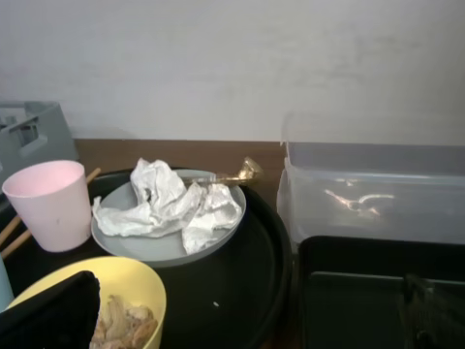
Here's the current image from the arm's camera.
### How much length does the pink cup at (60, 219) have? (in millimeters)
approximately 99 millimeters

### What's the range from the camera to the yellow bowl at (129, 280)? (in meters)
approximately 0.267 meters

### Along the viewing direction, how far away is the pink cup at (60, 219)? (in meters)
approximately 0.325 meters

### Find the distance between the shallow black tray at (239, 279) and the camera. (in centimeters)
approximately 31.4 centimeters

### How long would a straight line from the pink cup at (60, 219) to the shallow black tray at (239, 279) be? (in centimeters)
approximately 19.6 centimeters

